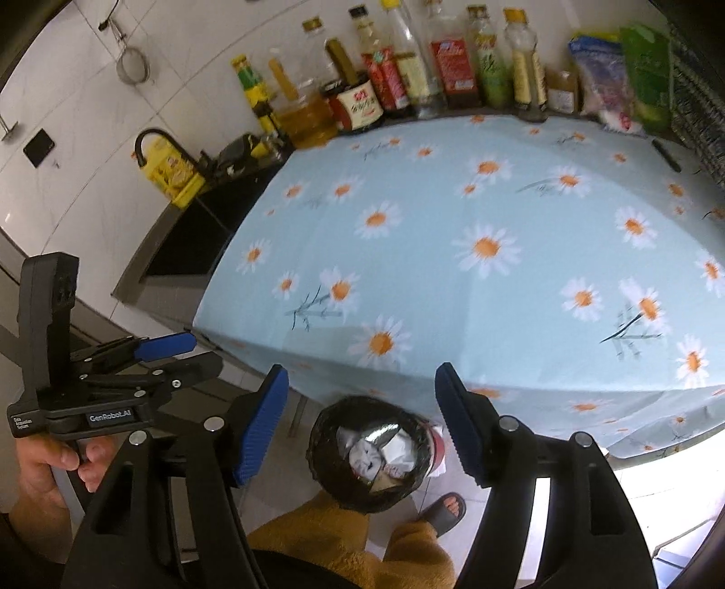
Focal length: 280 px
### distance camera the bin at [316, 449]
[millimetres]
533 mm

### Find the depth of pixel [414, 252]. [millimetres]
269 mm

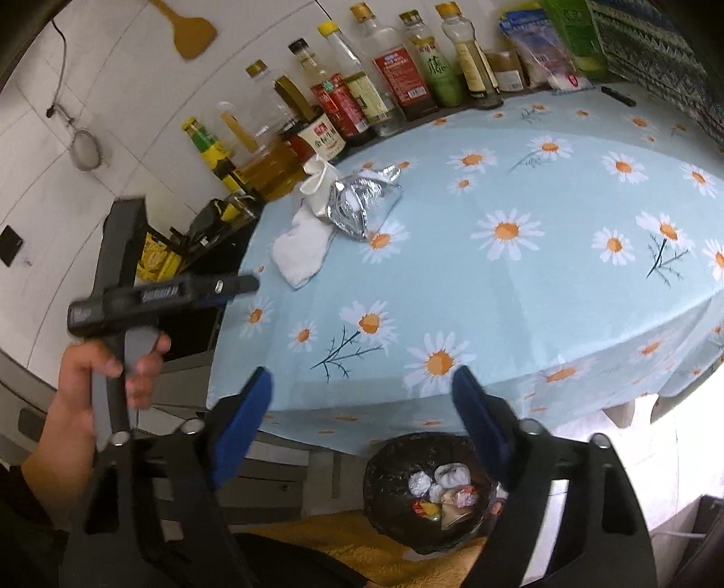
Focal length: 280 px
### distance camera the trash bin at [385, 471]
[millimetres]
486 mm

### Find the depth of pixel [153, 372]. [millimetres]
184 mm

